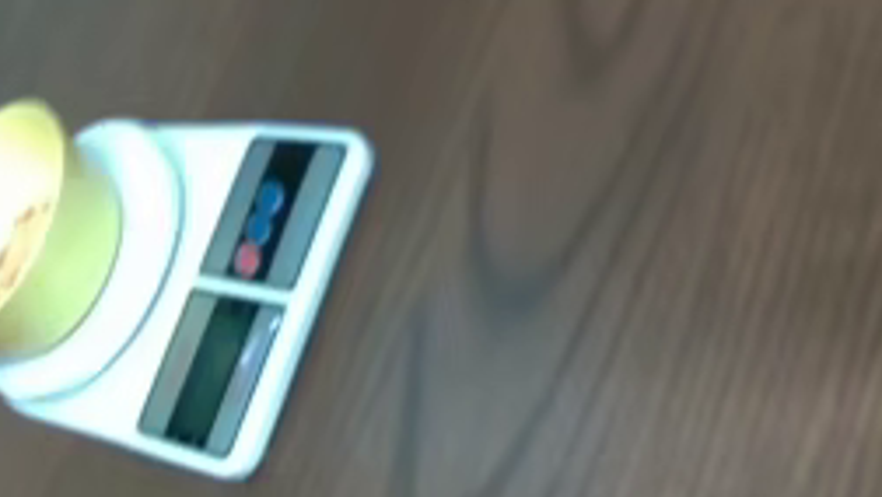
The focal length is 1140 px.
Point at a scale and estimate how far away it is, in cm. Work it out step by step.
Pixel: (166, 376)
Edge pixels: (109, 444), (230, 123)
Size in pixels = sqrt((230 - 109)^2 + (444 - 123)^2) = 343 px
Physical size ≈ 15.6 cm
Depth = focal length * physical size / size in pixels = 1140 * 15.6 / 343 = 51.8 cm
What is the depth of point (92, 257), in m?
0.495
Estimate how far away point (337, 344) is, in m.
0.459
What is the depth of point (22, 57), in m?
0.735
